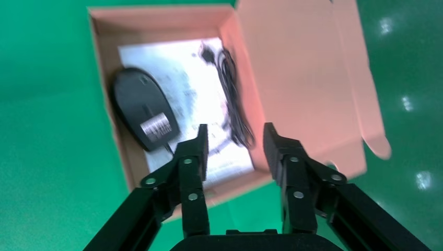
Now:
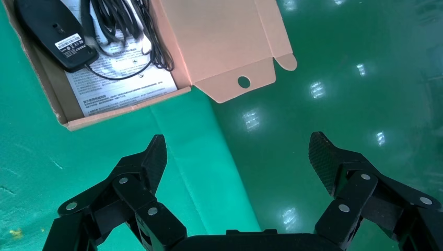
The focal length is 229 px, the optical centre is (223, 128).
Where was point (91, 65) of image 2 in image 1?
[170, 142]
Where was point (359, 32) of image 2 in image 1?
out of view
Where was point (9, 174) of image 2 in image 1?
out of view
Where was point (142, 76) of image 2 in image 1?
[218, 152]
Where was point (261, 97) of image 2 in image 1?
hidden
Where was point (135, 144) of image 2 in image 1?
hidden
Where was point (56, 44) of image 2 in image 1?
[141, 125]
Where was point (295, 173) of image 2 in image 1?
out of view
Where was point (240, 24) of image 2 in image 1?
[331, 103]
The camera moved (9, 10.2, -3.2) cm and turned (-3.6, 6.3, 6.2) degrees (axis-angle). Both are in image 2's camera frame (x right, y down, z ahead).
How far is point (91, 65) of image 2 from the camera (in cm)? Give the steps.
In image 1: (170, 142)
Lens distortion: small
Without the rotation = (170, 142) rotated by (3.6, -6.3, -6.2) degrees = (144, 135)
Disparity in y = 135 - 65 = 70 px
Pixels from centre = 135 - 128 = 7 px
Depth = (focal length * move down - pixels from centre * move ahead) / disparity = (229 * 10.2 - 7 * (-3.2)) / 70 = (2335.8 - (-22.4)) / 70 = 2358.2 / 70 = 33.7 cm
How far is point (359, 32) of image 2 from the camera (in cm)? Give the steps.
In image 1: out of view, so can't triangulate
Depth by eye ≈ 63.4 cm
